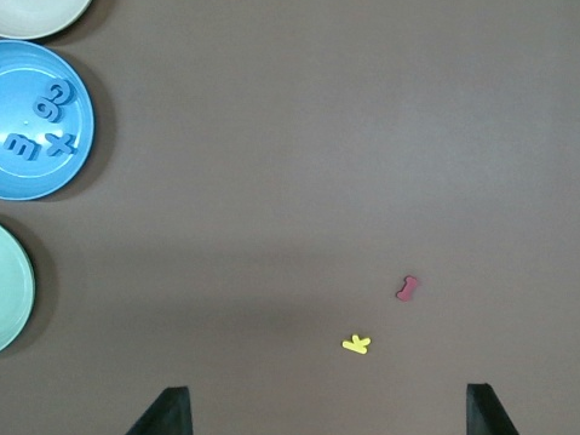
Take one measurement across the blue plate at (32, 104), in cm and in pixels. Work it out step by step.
Physical size ≈ 19.1 cm
Opposite edges: (32, 44), (32, 198)
Apparent size = 198 − 44 = 154 px
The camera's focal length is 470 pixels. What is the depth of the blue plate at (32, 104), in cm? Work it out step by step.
Depth = focal length × physical size ÷ apparent size = 470 × 19.1 ÷ 154 = 58.3 cm
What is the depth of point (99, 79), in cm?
60.2
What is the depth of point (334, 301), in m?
0.622
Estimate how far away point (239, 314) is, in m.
0.623
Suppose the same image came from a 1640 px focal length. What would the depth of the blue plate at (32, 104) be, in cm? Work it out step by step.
Depth = focal length × physical size ÷ apparent size = 1640 × 19.1 ÷ 154 = 203.4 cm
